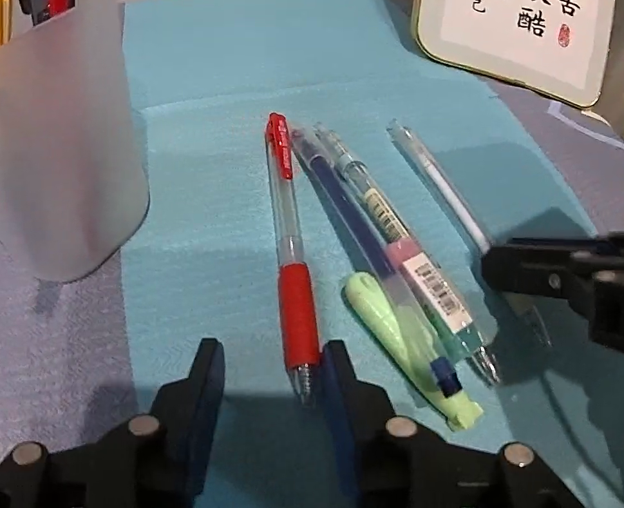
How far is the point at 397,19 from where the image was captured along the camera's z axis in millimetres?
306

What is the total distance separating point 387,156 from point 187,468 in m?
0.169

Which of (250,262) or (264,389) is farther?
(250,262)

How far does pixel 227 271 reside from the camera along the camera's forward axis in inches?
5.74

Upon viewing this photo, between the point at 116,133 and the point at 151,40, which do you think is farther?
the point at 151,40

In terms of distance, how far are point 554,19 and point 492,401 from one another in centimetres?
30.5

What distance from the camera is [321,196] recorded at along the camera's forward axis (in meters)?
0.173

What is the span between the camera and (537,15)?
241 millimetres

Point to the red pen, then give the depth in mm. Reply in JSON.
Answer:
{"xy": [292, 257], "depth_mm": 150}

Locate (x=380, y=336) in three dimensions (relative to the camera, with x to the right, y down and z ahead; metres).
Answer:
(0.023, 0.028, 0.131)

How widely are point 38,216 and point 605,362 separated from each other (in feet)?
0.795

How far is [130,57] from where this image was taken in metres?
0.221

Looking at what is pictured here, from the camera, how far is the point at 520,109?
25.2 centimetres

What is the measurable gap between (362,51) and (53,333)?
0.259 meters

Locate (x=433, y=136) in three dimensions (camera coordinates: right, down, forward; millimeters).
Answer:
(70, -66, 211)

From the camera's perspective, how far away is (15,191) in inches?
3.57

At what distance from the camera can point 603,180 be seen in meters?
0.229

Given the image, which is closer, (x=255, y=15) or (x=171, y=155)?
(x=171, y=155)
